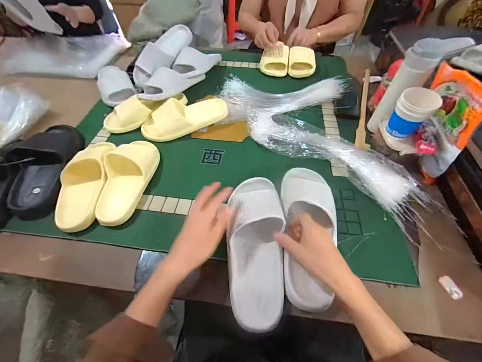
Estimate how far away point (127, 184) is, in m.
0.463
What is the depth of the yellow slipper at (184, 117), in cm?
61.6
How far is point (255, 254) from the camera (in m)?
0.364
